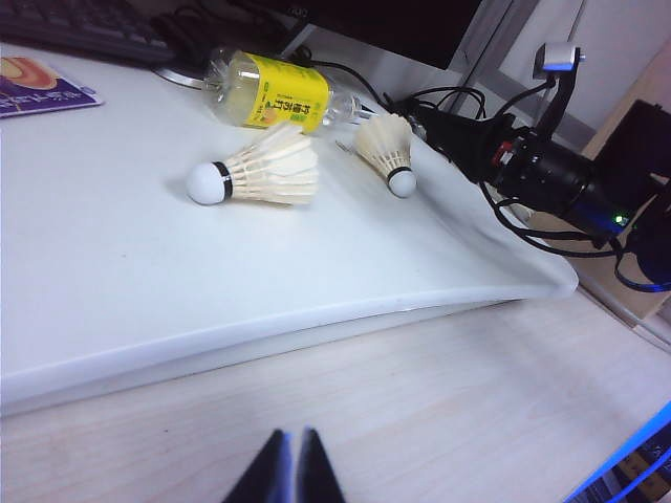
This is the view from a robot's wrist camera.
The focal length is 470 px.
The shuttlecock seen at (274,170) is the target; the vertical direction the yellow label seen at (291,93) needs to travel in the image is down.
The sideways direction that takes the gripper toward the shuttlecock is left.
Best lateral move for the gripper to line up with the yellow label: left.
